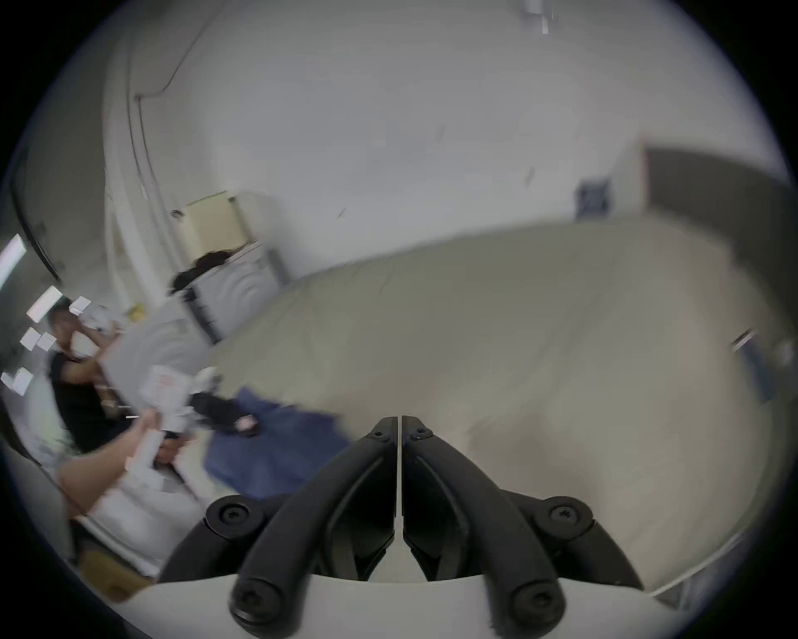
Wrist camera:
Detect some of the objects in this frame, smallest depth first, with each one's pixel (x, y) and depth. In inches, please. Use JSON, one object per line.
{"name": "white plastic cabinet", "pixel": [235, 292], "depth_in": 45.9}
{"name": "beige box", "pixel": [214, 222], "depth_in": 46.3}

